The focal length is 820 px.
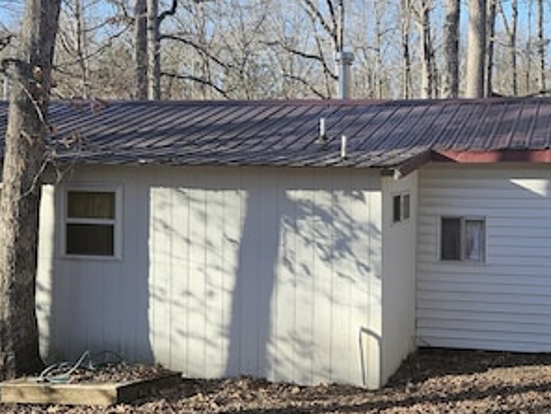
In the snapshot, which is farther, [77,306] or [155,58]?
[155,58]

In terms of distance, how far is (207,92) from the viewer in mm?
38697

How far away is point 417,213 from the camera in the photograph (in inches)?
371

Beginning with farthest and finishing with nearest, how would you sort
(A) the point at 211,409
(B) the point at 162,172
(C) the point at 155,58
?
(C) the point at 155,58 → (B) the point at 162,172 → (A) the point at 211,409

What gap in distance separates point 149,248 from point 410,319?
295 centimetres

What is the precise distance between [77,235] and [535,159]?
4955 mm

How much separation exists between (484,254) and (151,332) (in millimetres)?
3730

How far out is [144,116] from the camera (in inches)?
443

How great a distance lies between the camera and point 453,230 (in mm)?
9353

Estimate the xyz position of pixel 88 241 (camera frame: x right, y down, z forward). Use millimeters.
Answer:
(-1935, 357, 9058)

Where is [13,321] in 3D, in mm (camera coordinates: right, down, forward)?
(-2445, 1082, 8304)

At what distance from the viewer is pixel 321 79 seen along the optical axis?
36.6m

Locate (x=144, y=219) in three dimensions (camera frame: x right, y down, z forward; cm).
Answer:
(-133, 12, 878)

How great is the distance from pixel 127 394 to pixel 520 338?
4324mm

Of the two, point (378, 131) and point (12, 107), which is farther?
point (378, 131)

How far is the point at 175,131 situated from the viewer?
10.0 m

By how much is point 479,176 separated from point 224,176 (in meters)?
2.92

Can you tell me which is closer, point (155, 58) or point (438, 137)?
point (438, 137)

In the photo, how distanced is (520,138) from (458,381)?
2.91 meters

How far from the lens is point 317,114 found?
10795mm

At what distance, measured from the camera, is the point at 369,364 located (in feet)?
25.9

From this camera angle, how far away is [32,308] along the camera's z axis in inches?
333

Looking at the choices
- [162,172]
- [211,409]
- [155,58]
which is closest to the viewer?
[211,409]
